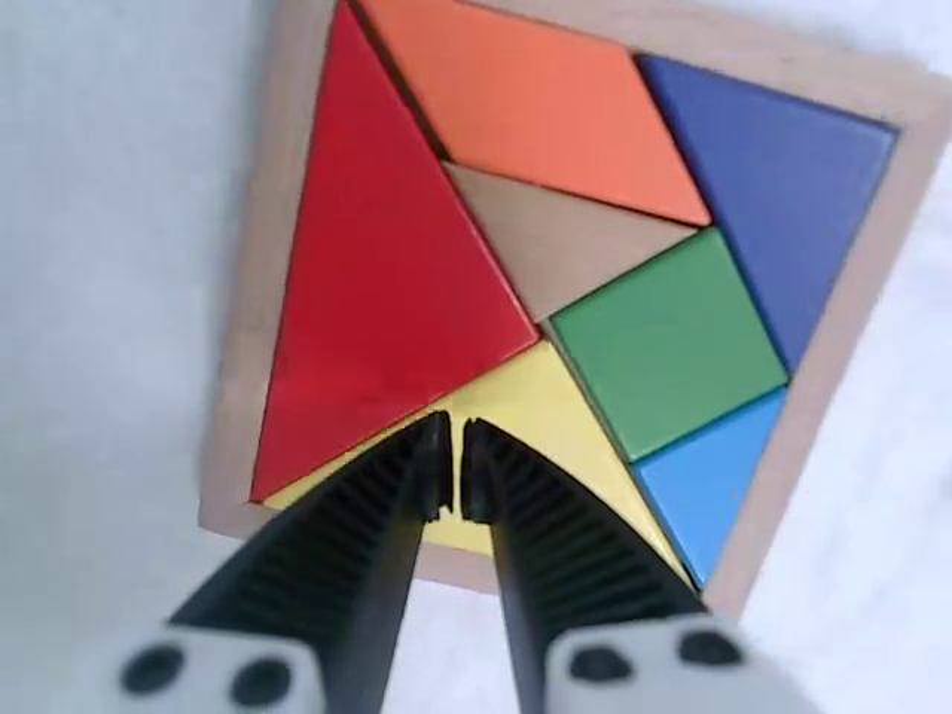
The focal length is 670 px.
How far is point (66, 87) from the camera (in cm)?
12.5
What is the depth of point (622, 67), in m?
0.117
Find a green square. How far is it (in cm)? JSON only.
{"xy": [670, 342], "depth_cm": 12.8}
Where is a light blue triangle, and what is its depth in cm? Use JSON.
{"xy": [720, 476], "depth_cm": 13.7}
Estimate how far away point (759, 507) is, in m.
0.139
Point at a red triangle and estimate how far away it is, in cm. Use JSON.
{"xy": [371, 281], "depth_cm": 12.7}
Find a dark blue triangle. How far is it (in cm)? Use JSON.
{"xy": [775, 164], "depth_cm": 12.1}
